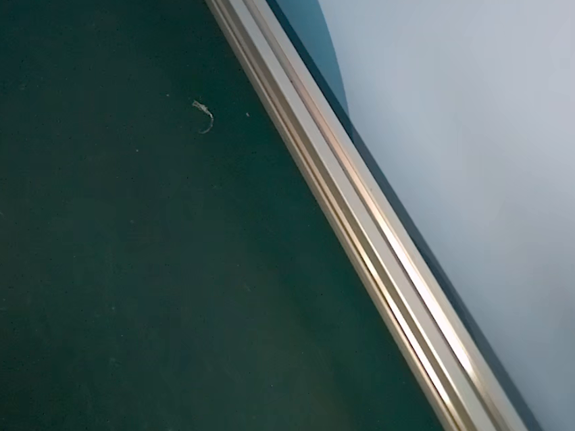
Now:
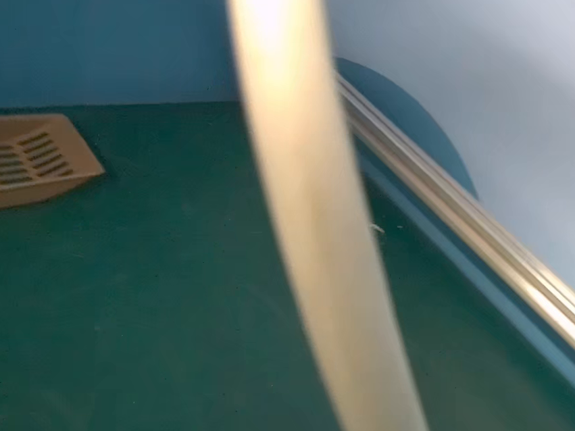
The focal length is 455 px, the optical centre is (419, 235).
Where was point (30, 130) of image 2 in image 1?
out of view
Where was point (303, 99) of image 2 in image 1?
moved
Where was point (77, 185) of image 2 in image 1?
out of view
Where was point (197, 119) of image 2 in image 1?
out of view
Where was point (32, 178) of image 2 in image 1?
out of view
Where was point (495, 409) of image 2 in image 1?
[284, 389]
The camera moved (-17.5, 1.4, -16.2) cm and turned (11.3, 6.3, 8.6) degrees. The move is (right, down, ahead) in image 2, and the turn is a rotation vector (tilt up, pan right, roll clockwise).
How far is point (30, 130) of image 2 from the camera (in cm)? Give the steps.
Match in image 1: out of view, so can't triangulate
Depth by eye ≈ 40.8 cm
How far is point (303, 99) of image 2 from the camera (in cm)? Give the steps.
Match in image 1: it moved, so can't triangulate
Depth by eye ≈ 4.1 cm
